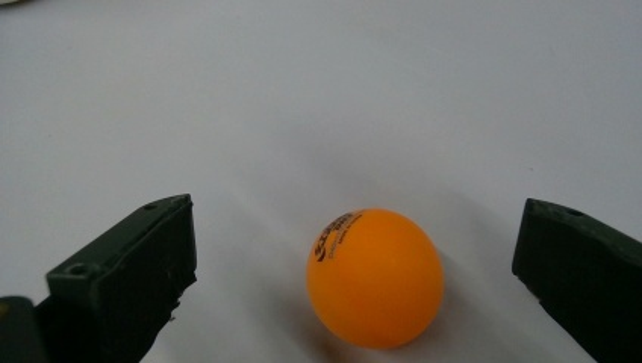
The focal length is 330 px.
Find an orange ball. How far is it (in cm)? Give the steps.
Position in the image: (374, 276)
Edges: (306, 279), (442, 279)
Span in the image = 442 - 306 = 136 px
Real span ≈ 3.8 cm
Depth = focal length · real span / span in the image = 330 · 3.8 / 136 = 9.2 cm
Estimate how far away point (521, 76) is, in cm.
16.7
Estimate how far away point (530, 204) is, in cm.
8.3
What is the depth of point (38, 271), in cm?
12.6
